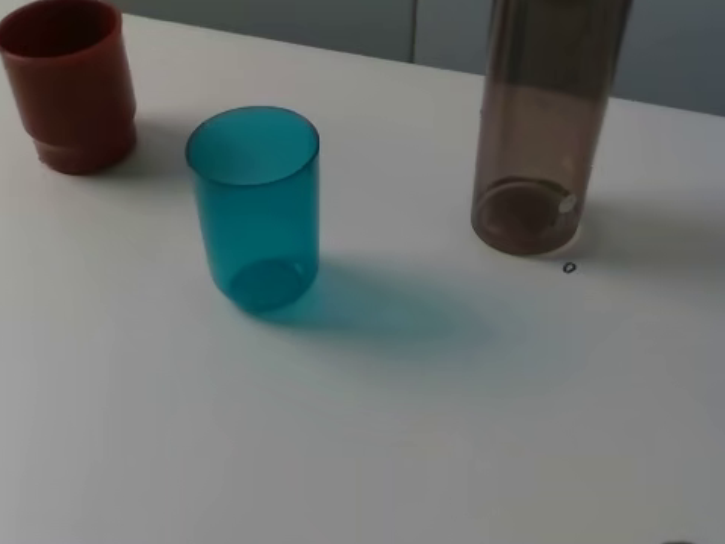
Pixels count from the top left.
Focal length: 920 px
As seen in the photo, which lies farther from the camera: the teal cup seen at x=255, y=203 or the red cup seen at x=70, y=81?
red cup
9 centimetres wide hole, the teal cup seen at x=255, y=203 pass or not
yes
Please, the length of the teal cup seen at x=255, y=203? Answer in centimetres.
9.5
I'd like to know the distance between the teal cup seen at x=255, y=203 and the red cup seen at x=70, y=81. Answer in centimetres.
16.3
